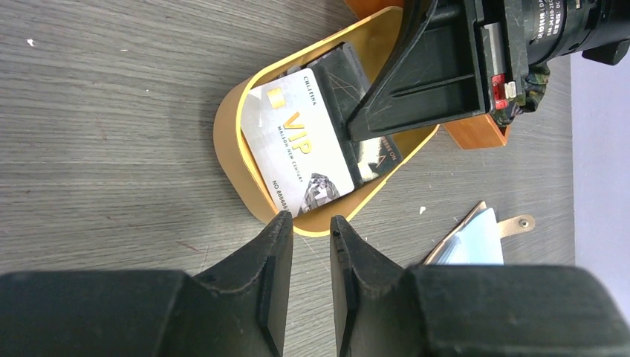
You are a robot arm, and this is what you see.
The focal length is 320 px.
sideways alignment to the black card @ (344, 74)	2 cm right
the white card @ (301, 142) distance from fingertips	7 cm
